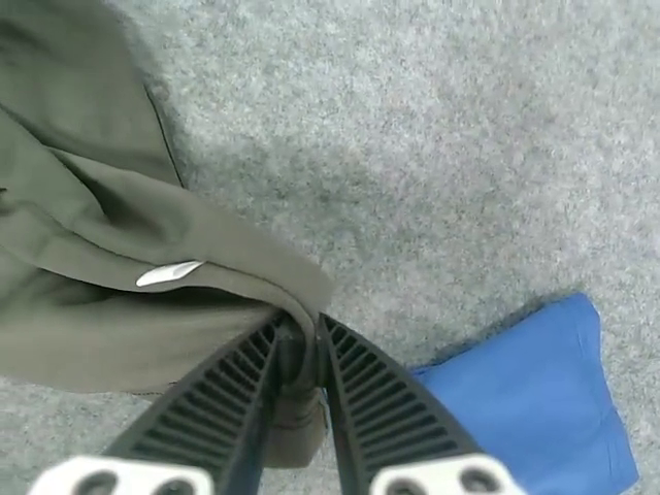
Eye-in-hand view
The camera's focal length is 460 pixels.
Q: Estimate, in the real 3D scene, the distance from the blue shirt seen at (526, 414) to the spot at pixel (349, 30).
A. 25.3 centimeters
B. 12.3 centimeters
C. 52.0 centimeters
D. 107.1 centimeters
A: A
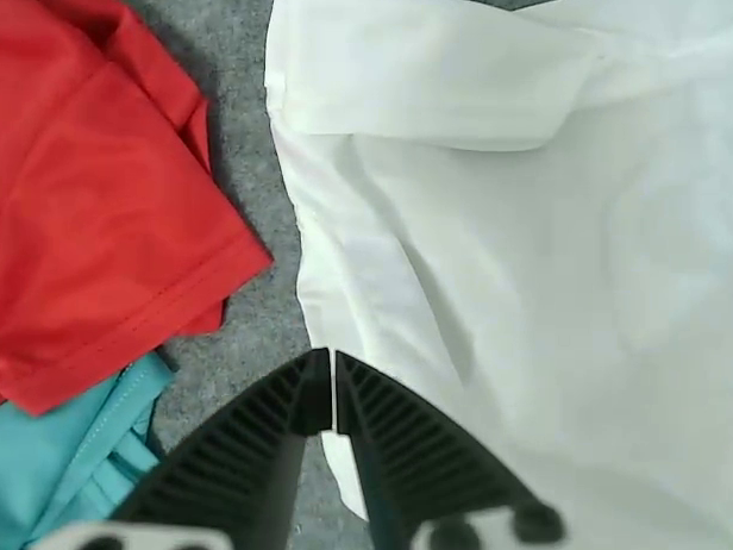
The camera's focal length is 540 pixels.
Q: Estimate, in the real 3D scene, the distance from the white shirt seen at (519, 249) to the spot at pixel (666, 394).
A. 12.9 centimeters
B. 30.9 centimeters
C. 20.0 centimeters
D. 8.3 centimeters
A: D
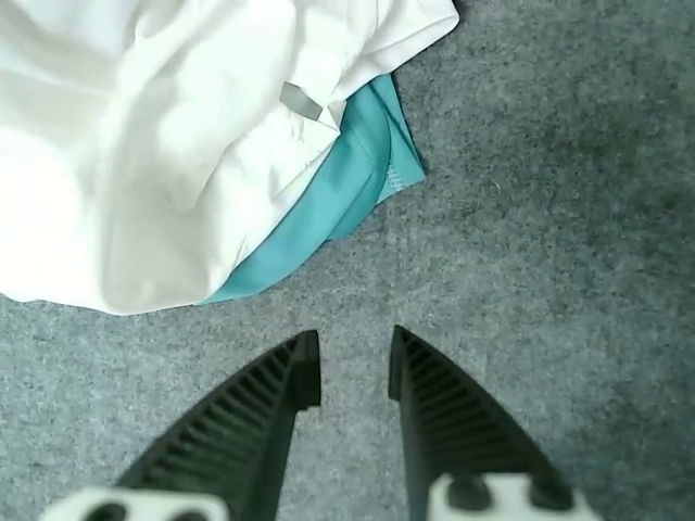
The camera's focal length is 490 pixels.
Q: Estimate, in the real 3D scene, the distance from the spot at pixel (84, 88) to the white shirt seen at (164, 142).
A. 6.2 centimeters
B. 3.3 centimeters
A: B
